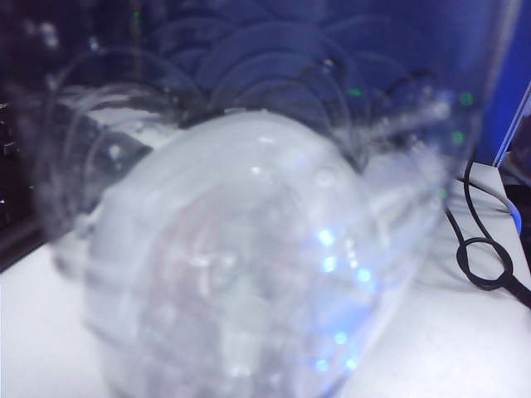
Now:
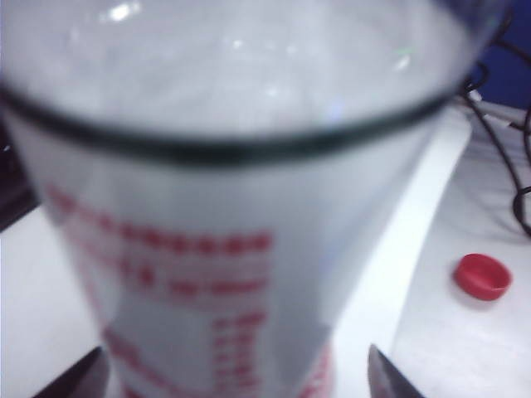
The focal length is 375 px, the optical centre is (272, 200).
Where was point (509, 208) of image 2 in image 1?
[455, 257]
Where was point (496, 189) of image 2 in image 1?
[444, 237]
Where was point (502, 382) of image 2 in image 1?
out of view
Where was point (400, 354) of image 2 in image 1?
out of view
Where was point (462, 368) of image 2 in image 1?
out of view
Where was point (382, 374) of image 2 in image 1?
out of view
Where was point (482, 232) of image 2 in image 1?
[431, 281]
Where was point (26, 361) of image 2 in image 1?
out of view
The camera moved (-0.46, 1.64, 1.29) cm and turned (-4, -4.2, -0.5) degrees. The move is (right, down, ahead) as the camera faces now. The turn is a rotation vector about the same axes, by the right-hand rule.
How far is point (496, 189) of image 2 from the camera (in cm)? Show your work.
Same point in image 1: (444, 237)
Lens distortion: small
Corrected for the turn = (444, 237) rotated by (4, 4.2, 0.5) degrees = (477, 213)
Shift in y = 213 - 189 = 24 px
Pixels from centre = 213 - 200 = 13 px
Depth = (focal length * move down - pixels from centre * move ahead) / shift = (375 * 1.64 - 13 * 1.29) / 24 = (615 - 16.77) / 24 = 598.23 / 24 = 24.9 cm
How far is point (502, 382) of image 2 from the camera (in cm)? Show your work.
Same point in image 1: out of view, so can't triangulate
Estimated depth: about 15.2 cm
